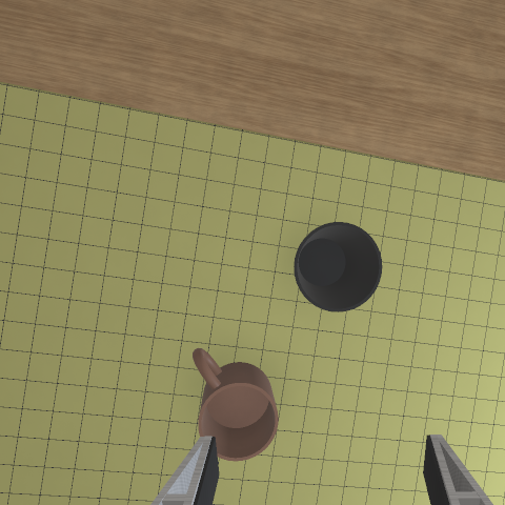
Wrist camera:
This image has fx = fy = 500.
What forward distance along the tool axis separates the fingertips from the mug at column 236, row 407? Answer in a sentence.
Only counting the approach direction, the mug at column 236, row 407 is forward of the fingertip plane by 30.0 centimetres.
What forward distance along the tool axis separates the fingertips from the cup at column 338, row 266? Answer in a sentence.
Only counting the approach direction, the cup at column 338, row 266 is forward of the fingertip plane by 37.0 centimetres.
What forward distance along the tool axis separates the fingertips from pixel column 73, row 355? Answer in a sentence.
Only counting the approach direction, pixel column 73, row 355 is forward of the fingertip plane by 30.0 centimetres.
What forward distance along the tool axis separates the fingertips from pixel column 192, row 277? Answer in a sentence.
Only counting the approach direction, pixel column 192, row 277 is forward of the fingertip plane by 34.5 centimetres.
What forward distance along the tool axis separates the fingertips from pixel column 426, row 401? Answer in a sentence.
Only counting the approach direction, pixel column 426, row 401 is forward of the fingertip plane by 33.6 centimetres.
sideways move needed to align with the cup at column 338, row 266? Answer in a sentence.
Lining my fingers up with the cup at column 338, row 266 takes a sideways move of 1.9 centimetres right.
